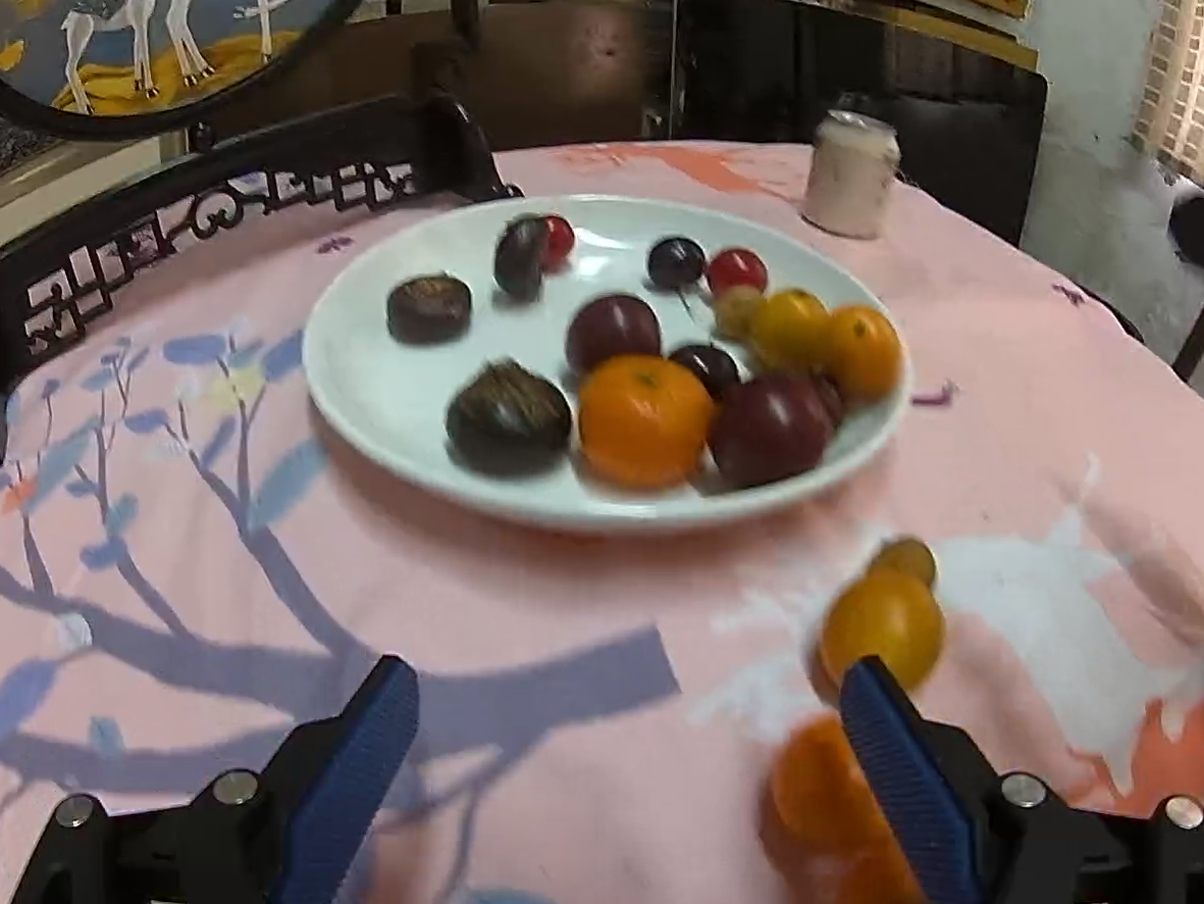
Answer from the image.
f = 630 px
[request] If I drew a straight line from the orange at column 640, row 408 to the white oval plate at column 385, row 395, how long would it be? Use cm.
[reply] 11 centimeters.
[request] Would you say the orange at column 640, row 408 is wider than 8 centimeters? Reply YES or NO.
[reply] NO.
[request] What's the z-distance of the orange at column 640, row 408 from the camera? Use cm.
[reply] 19 centimeters.
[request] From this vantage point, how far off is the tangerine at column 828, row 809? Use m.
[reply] 0.12 meters.
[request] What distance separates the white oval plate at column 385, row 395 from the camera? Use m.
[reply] 0.24 meters.
